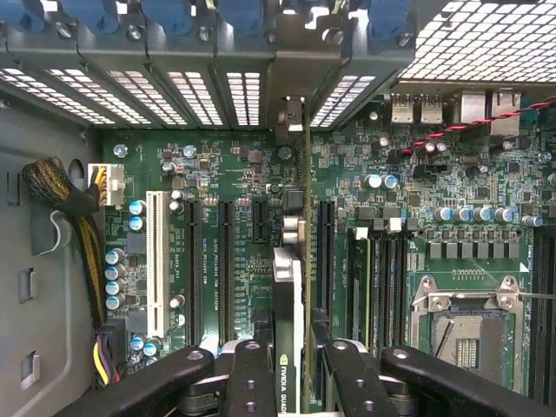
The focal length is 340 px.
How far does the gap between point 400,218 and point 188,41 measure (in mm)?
151

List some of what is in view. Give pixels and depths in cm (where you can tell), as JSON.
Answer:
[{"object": "green motherboard", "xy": [234, 174], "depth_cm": 21.3}, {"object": "gpu", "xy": [294, 287]}]

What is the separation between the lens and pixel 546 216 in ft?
0.733

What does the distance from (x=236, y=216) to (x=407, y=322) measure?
0.130 metres

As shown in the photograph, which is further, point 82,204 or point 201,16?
point 82,204

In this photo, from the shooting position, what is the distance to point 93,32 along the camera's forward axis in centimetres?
9.8

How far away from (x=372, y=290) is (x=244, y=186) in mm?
104

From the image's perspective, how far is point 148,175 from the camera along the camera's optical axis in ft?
0.691

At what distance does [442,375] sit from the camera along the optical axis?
0.086 m

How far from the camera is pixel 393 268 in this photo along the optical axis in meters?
0.216

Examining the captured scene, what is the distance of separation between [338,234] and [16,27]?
0.584ft

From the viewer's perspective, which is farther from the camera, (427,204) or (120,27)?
(427,204)

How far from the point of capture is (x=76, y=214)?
0.153 meters

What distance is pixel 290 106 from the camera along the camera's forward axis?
0.144 m

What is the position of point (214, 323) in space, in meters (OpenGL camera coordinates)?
(-0.040, -0.070, -0.215)

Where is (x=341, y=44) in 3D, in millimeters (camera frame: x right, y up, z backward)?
(20, 52, -106)

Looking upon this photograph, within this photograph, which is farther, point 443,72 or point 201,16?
point 443,72

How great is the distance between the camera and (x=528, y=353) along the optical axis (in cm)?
22.7
